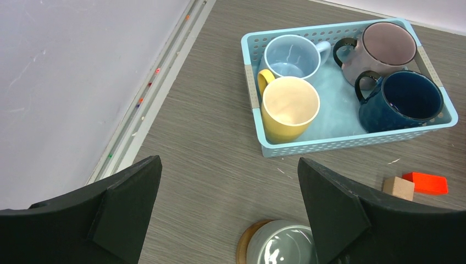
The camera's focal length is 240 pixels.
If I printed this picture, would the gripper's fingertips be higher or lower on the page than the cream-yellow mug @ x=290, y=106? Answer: lower
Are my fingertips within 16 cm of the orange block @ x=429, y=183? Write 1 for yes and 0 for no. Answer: 0
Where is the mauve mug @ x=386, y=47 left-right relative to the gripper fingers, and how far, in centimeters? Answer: right by 25.9 cm
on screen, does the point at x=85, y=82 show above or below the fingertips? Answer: above
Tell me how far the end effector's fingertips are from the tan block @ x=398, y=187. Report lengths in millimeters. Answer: 338 mm
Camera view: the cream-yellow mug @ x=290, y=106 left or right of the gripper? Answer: right
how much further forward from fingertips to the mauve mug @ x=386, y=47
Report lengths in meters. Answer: 0.278 m
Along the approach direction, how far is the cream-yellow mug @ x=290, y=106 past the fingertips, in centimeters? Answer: 16.8 cm
